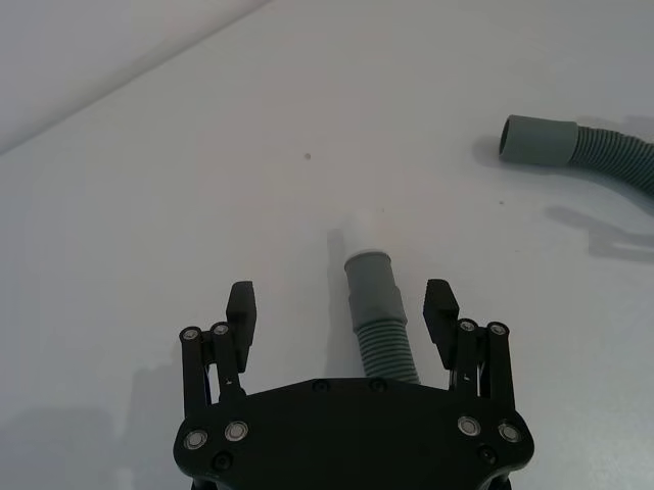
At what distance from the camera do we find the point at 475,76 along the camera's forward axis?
33.1 cm

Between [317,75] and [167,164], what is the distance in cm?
15.0

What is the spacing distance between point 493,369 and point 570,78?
0.308 metres

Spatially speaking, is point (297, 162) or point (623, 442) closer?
point (623, 442)

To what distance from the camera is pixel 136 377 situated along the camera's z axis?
210mm

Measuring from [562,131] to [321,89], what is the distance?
0.185m

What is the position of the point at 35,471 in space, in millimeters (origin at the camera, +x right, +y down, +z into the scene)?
(-136, 105, 187)

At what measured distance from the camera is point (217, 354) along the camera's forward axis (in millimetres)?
135

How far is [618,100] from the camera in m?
0.311

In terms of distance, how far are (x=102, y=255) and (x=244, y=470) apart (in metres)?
0.208

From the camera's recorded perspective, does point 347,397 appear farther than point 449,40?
No

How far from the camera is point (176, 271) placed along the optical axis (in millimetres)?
243

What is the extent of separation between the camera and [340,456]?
3.50 inches

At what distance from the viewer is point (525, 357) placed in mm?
204

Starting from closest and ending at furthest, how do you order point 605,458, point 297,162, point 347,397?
point 347,397, point 605,458, point 297,162

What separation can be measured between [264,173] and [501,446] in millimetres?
235

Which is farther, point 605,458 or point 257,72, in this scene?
point 257,72

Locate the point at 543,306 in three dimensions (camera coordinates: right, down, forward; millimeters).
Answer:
(120, 33, 220)

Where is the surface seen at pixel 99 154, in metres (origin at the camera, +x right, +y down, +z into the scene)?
(-0.169, -0.069, 0.298)

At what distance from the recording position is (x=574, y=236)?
245 millimetres

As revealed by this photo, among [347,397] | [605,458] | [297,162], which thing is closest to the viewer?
[347,397]

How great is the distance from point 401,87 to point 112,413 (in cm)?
30.2

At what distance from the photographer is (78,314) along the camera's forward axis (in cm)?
22.9
